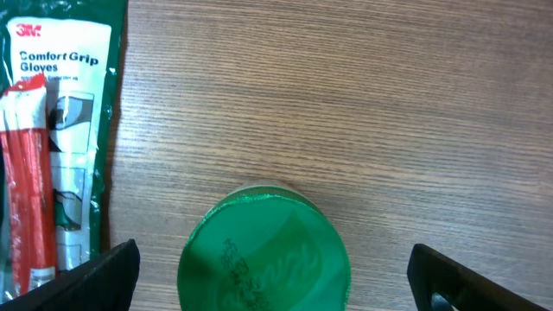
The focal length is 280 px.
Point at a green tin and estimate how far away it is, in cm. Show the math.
Position in the image: (265, 262)
Opposite edges: (186, 245), (343, 245)
Size in pixels = 343 − 186 = 157 px
Physical size ≈ 5.5 cm
Distance from the camera = focal length × physical size ÷ size in pixels = 280 × 5.5 ÷ 157 = 9.8 cm
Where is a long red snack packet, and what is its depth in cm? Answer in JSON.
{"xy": [23, 130], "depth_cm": 16.5}
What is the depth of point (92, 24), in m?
0.183
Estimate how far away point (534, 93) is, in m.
0.194
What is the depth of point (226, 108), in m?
0.191
